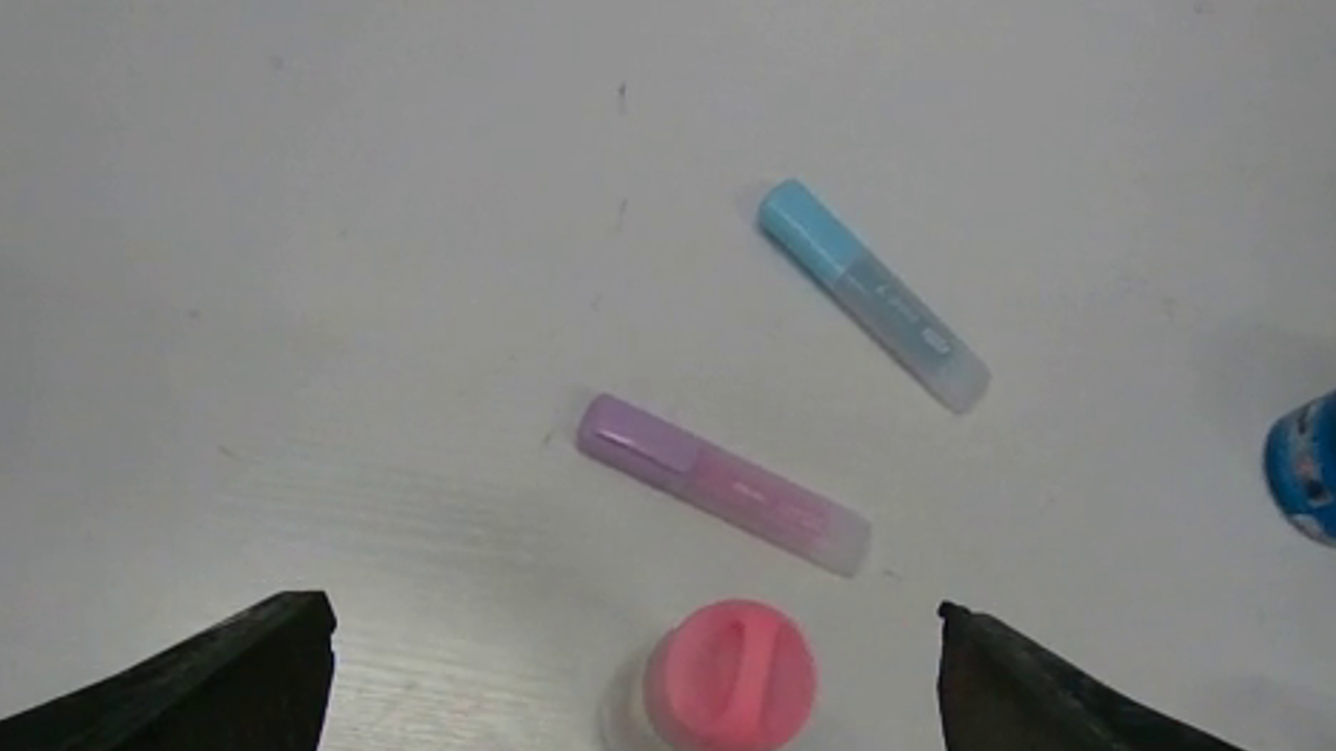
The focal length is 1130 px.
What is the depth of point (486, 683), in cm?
40.0
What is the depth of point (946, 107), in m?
0.503
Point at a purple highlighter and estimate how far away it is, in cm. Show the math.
Position in the image: (632, 441)
Edges: (584, 417), (864, 552)
Size in the image = sqrt((864 - 584)^2 + (552 - 417)^2) = 311 px
Real size: about 11.9 cm
Distance from the camera = focal length * real size / size in the image = 1130 * 11.9 / 311 = 43.2 cm
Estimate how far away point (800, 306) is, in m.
0.463
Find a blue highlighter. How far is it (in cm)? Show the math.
Position in the image: (792, 212)
Edges: (769, 192), (975, 398)
Size in the image = sqrt((975 - 769)^2 + (398 - 192)^2) = 291 px
Real size: about 11.9 cm
Distance from the camera = focal length * real size / size in the image = 1130 * 11.9 / 291 = 46.2 cm
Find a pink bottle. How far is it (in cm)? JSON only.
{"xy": [720, 692], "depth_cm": 28.4}
